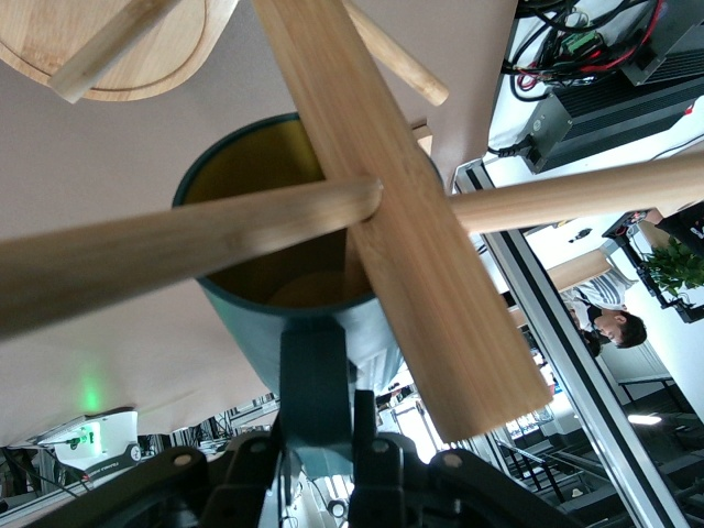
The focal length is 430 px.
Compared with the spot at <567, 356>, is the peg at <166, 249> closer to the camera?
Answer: yes
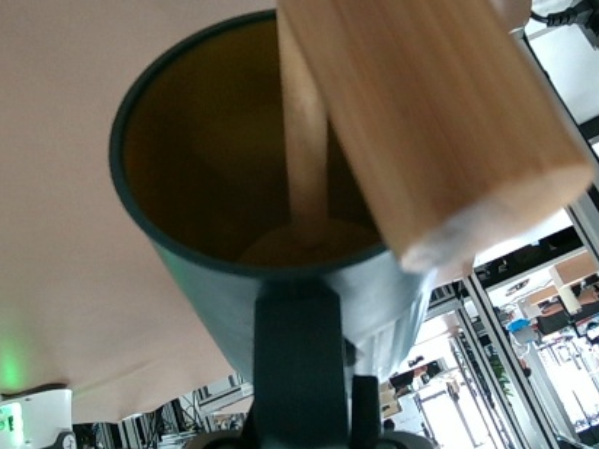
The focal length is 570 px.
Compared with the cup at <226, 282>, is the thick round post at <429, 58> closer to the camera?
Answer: yes
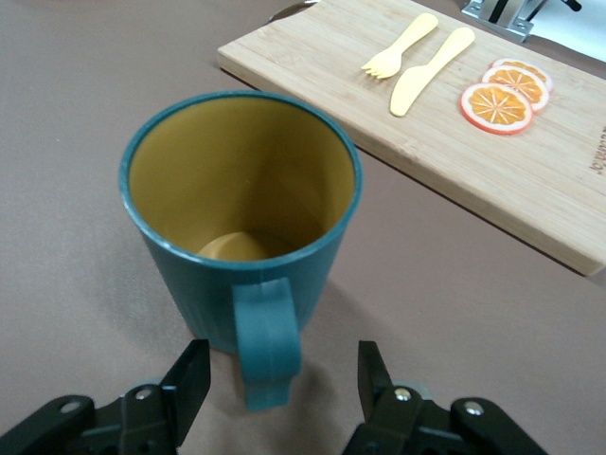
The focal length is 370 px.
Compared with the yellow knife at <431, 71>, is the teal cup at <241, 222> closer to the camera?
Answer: yes
